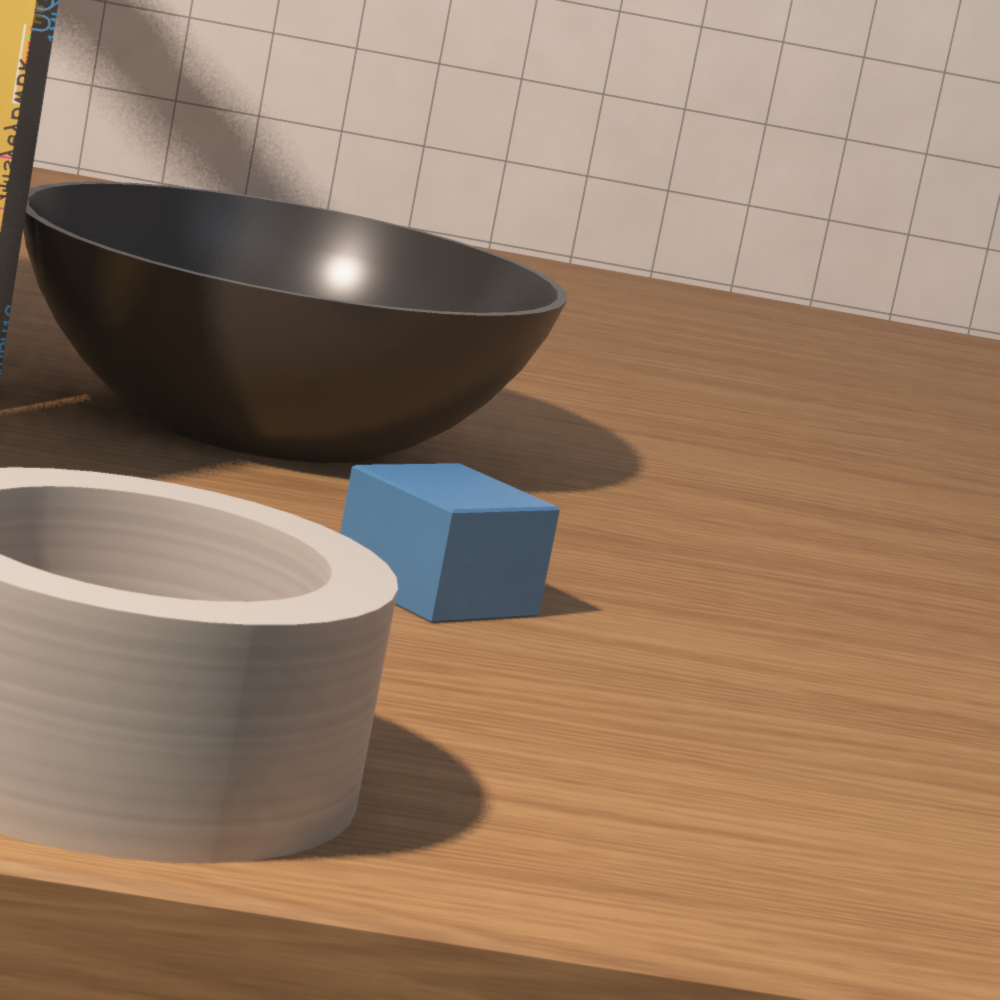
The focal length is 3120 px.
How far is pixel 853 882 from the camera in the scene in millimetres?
654

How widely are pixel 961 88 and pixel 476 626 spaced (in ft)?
2.215

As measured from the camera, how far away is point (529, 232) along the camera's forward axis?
1397 mm

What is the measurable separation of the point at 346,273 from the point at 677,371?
206mm

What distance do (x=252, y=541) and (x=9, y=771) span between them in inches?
3.69

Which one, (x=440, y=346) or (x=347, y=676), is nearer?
(x=347, y=676)

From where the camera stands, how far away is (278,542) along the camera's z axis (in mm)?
654

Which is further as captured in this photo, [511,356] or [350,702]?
[511,356]

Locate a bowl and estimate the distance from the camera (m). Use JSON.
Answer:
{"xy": [278, 341], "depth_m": 0.875}

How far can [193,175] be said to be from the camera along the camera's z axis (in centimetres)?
138.2

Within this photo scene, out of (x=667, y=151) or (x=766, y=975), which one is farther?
(x=667, y=151)

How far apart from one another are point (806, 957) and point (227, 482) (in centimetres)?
32.6

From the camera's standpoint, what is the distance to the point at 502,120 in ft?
4.541

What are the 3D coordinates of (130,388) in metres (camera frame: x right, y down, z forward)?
(-0.108, -0.033, 0.913)

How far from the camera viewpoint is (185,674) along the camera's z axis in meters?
0.580

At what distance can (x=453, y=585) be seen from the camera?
2.575 feet

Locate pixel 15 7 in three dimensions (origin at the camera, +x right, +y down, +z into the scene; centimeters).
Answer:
(-11.9, -12.1, 76.8)

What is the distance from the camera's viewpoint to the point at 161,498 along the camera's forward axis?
66.2cm
